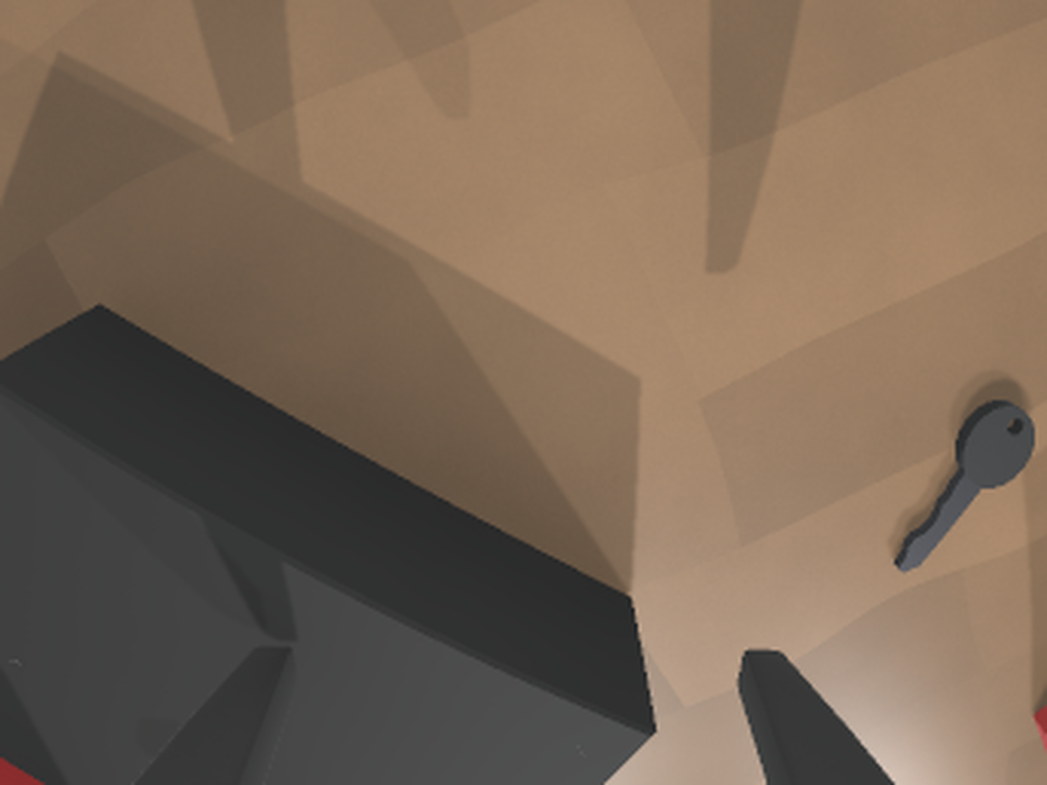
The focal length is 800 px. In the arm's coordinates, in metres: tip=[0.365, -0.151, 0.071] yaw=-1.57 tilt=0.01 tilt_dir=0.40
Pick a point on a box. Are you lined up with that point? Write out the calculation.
Box: pixel (270, 539)
Going straight down, the gripper lands at: (520, 522)
Offset right in the picture: about -0.036 m
Offset up in the picture: about 0.018 m, after correcting for the viewing angle (in raw pixels, the point is below the landing spot)
Picture right, in the arm's axes = (cos(yaw), sin(yaw)) = (cos(-1.57), sin(-1.57)) = (0.001, -1.000)
Picture up, in the arm's axes = (-sin(yaw), cos(yaw)) = (1.000, 0.001)
Move = offset right * picture right + offset up * picture up = -0.036 * (0.001, -1.000) + 0.018 * (1.000, 0.001) = (0.018, 0.036) m
Goal = tip + move = (0.365, -0.151) + (0.018, 0.036) = (0.383, -0.115) m
Distance to move = sqrt(0.018^2 + 0.036^2) = 0.040 m
Lined up (within 0.02 m)? 0.040 >= 0.02, so no
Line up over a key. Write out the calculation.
Key: pixel (978, 468)
Going straight down, the gripper lands at: (520, 522)
Offset right in the picture: about 0.093 m
Offset up in the picture: about 0.012 m
Picture right, in the arm's axes = (cos(yaw), sin(yaw)) = (cos(-1.57), sin(-1.57)) = (0.001, -1.000)
Picture up, in the arm's axes = (-sin(yaw), cos(yaw)) = (1.000, 0.001)
Move = offset right * picture right + offset up * picture up = 0.093 * (0.001, -1.000) + 0.012 * (1.000, 0.001) = (0.012, -0.093) m
Goal = tip + move = (0.365, -0.151) + (0.012, -0.093) = (0.377, -0.244) m
Distance to move = sqrt(0.012^2 + (-0.093)^2) = 0.094 m
Already lined up (within 0.02 m)? 0.094 >= 0.02, so no
